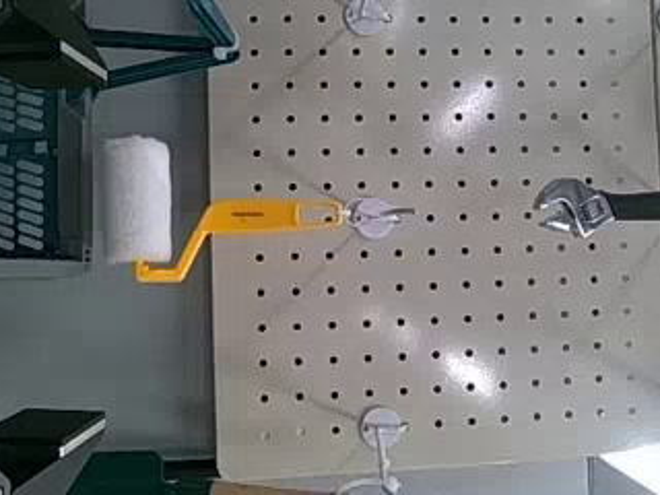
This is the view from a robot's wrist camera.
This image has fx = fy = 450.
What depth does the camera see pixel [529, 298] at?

38.7 cm.

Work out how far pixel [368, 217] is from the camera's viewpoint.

37.5 cm.

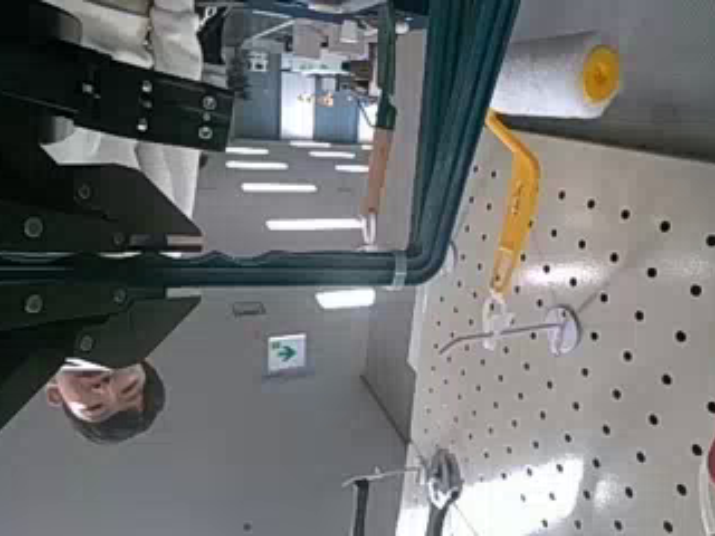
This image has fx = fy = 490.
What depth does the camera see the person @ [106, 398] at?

102.8 cm.

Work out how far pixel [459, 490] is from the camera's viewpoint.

34.8 cm.

